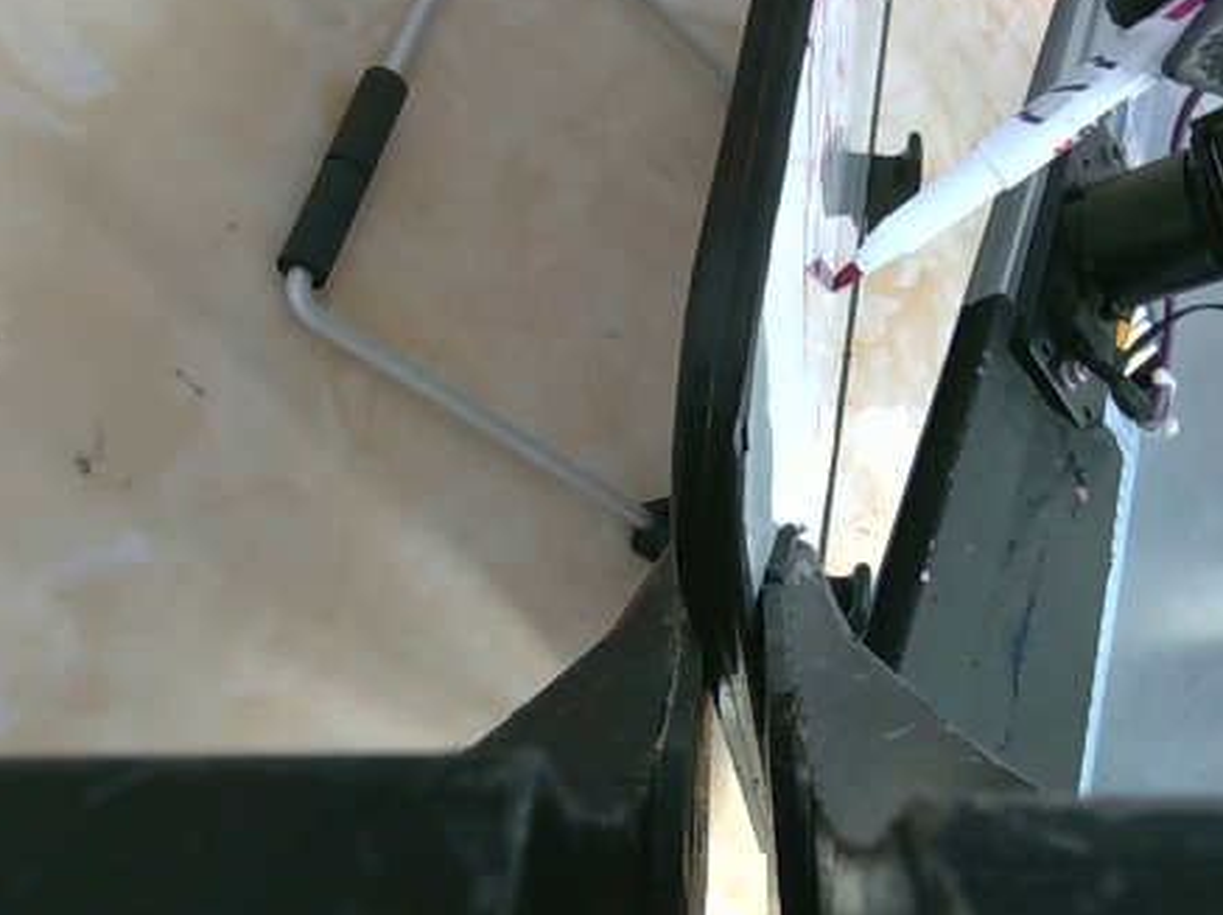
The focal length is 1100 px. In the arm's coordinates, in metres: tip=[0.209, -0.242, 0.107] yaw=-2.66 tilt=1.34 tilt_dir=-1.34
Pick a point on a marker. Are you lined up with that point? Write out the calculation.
Marker: at (1120, 65)
Spot straight below the gripper: (372, 652)
Gap right in the image ≈ 0.045 m
Gap up in the image ≈ 0.085 m
Image right, in the arm's axes = (cos(yaw), sin(yaw)) = (cos(-2.66), sin(-2.66)) = (-0.886, -0.463)
Image up, in the arm's axes = (-sin(yaw), cos(yaw)) = (0.463, -0.886)
Move = gap right * image right + gap up * image up = 0.045 * (-0.886, -0.463) + 0.085 * (0.463, -0.886) = (-0.001, -0.096) m
Target = tip + move = (0.209, -0.242) + (-0.001, -0.096) = (0.208, -0.338) m
Distance to move = sqrt((-0.001)^2 + (-0.096)^2) = 0.096 m
Lined up (within 0.02 m)? 0.096 >= 0.02, so no
